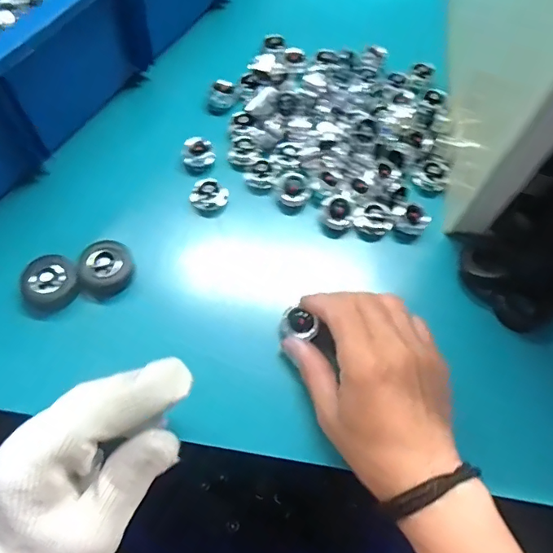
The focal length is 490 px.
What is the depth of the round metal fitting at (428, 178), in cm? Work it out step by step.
Opposite edges: (410, 176), (449, 176)
Physical size: about 3.0 cm
Size in pixels = 449 - 410 = 39 px
Distance from the camera = focal length * physical size / size in pixels = 490 * 3.0 / 39 = 37.7 cm
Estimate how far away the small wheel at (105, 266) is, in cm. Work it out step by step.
Opposite edges: (105, 239), (105, 299)
Physical size: about 4.3 cm
Size in pixels = 299 - 239 = 60 px
Distance from the camera = focal length * physical size / size in pixels = 490 * 4.3 / 60 = 35.1 cm
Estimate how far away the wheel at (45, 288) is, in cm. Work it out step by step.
Opposite edges: (48, 254), (48, 314)
Physical size: about 4.2 cm
Size in pixels = 314 - 254 = 60 px
Distance from the camera = focal length * physical size / size in pixels = 490 * 4.2 / 60 = 34.3 cm
